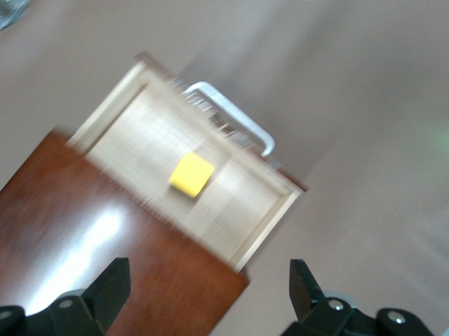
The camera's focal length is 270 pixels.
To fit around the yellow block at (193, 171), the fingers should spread 0.055 m.
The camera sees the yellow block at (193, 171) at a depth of 0.452 m.
